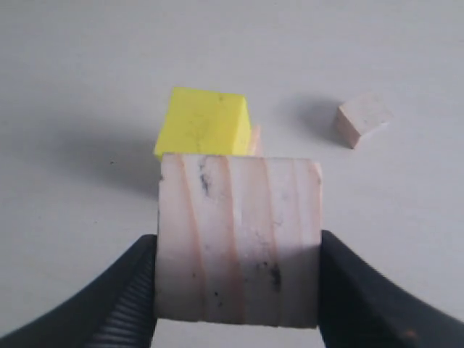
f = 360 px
gripper aperture needed for the tiny pale wood cube at (363, 114)? Round it.

5 cm

